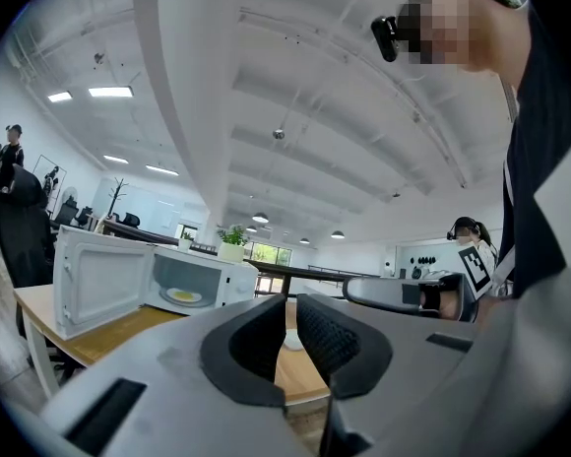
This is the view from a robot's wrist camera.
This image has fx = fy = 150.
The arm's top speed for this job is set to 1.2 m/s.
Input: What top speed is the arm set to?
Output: 1.2 m/s.
Input: Given pixel (x=302, y=122) and the food at pixel (x=184, y=294), return the one farther from the camera.
Output: It would be pixel (x=302, y=122).
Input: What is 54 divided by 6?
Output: 54 divided by 6 is 9.
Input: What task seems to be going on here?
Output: A gripper seems to be being used for a job involving heating food or taking it out after heating.
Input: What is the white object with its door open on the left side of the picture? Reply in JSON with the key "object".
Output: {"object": "microwave"}
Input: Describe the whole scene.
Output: This is a wide fisheye view of a bright indoor room with a white ceiling and hanging lamps, seen from behind a gripper with dark jaws. An appliance sits on a wooden table to the left, with a green potted plant nearby. People wearing dark headgear are visible, including one close by on the right.
